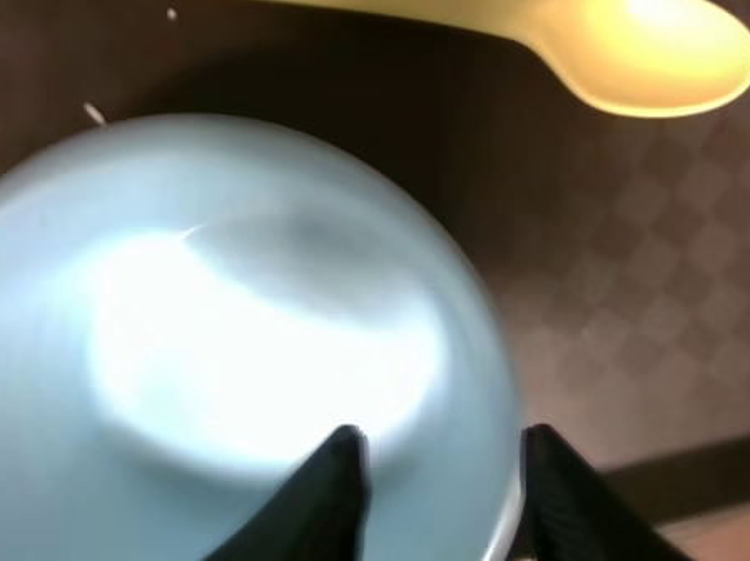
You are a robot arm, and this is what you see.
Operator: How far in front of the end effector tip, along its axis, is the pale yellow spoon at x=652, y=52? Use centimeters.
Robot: I'd say 8 centimeters.
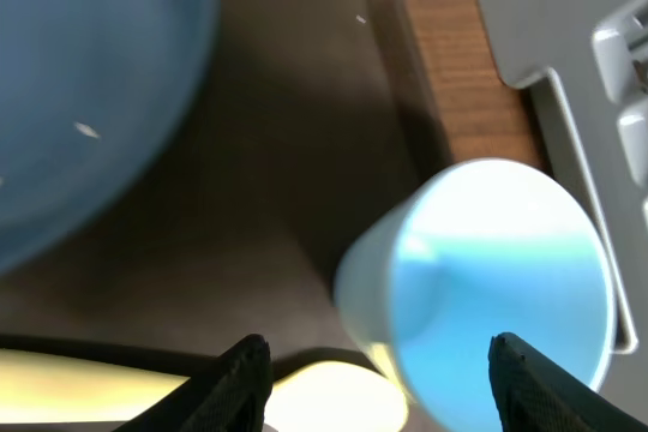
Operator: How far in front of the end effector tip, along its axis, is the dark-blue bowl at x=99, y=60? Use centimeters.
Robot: I'd say 9 centimeters.
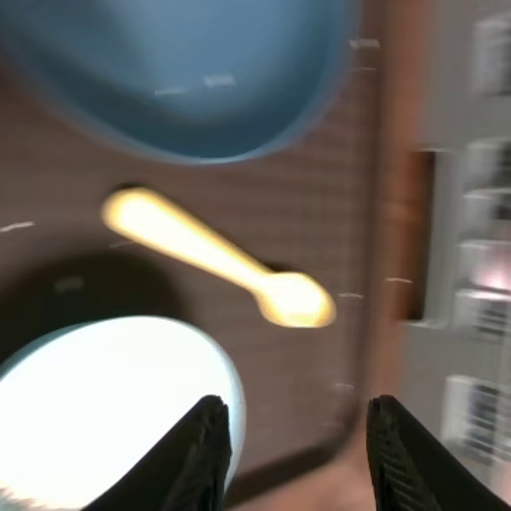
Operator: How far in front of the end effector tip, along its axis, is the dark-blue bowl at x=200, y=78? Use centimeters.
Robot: I'd say 20 centimeters.
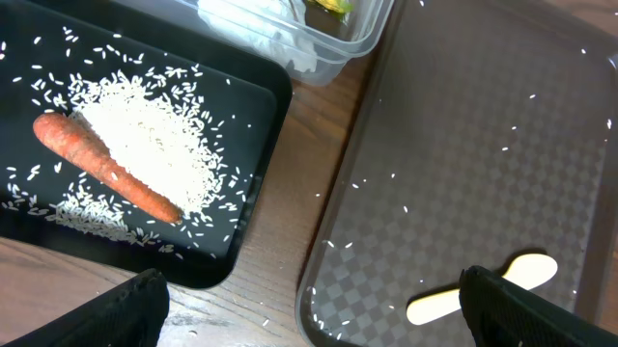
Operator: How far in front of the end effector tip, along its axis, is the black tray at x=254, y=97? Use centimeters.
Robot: I'd say 22 centimeters.
